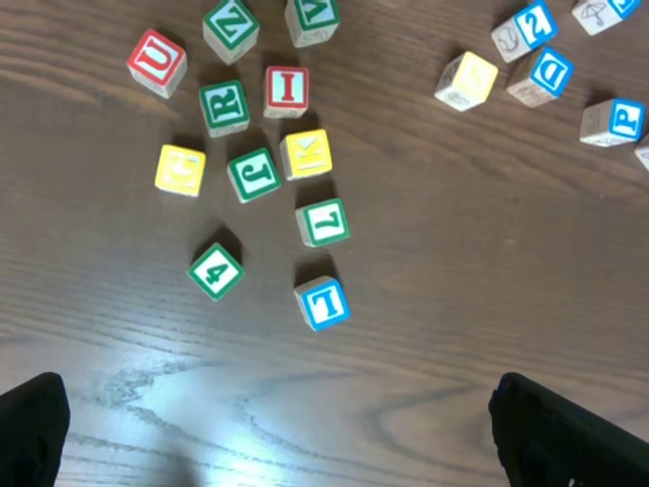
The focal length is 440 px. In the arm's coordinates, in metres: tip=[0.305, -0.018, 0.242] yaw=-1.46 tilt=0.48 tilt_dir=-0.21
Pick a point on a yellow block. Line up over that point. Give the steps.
Yellow block: pixel (181, 161)
Going straight down, the gripper lands at: (223, 288)
Error right in the image: about -0.030 m
Error up in the image: about 0.089 m
Image right, in the arm's axes = (cos(yaw), sin(yaw)) = (cos(-1.46), sin(-1.46)) = (0.111, -0.994)
Image up, in the arm's axes = (-sin(yaw), cos(yaw)) = (0.994, 0.111)
Move = error right * image right + error up * image up = -0.030 * (0.111, -0.994) + 0.089 * (0.994, 0.111) = (0.085, 0.040) m
Goal = tip + move = (0.305, -0.018) + (0.085, 0.040) = (0.390, 0.022) m
Length of the move = sqrt(0.085^2 + 0.040^2) = 0.094 m
Lined up already (within 0.02 m)? 0.094 >= 0.02, so no
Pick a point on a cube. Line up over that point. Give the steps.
Cube: pixel (469, 75)
Going straight down, the gripper lands at: (223, 288)
Error right in the image: about 0.184 m
Error up in the image: about 0.164 m
Image right, in the arm's axes = (cos(yaw), sin(yaw)) = (cos(-1.46), sin(-1.46)) = (0.111, -0.994)
Image up, in the arm's axes = (-sin(yaw), cos(yaw)) = (0.994, 0.111)
Move = error right * image right + error up * image up = 0.184 * (0.111, -0.994) + 0.164 * (0.994, 0.111) = (0.183, -0.165) m
Goal = tip + move = (0.305, -0.018) + (0.183, -0.165) = (0.488, -0.183) m
Length of the move = sqrt(0.183^2 + (-0.165)^2) = 0.246 m
Lined up already (within 0.02 m)? 0.246 >= 0.02, so no
